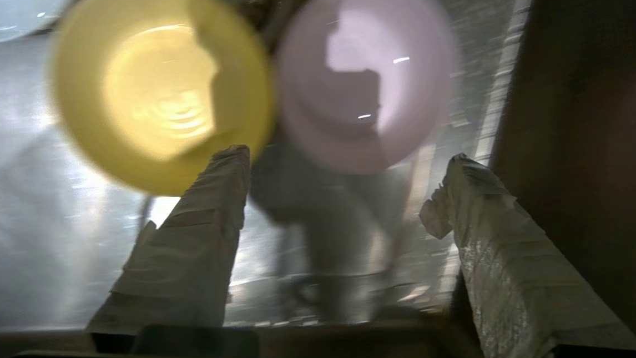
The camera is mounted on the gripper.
From where this photo was taken, how far away is point (44,282)?
A. 38.3 inches B. 74.4 inches C. 19.8 inches D. 10.2 inches
D
Which one is more distant from the lens: point (525,191) or point (441,270)?
A. point (525,191) B. point (441,270)
B
Is point (566,67) in front of point (404,283), as seen from the camera?
A. Yes B. No
A
What's the depth of point (540,133) in this frame?
A. 23.3 inches B. 15.3 inches C. 10.1 inches D. 35.4 inches
C
Tell me how far into the scene point (255,77) sits, measured from the camera.
A. 9.2 inches B. 16.3 inches
A
how far point (255,77) from point (404,283)
A. 8.4 inches B. 15.5 inches
A
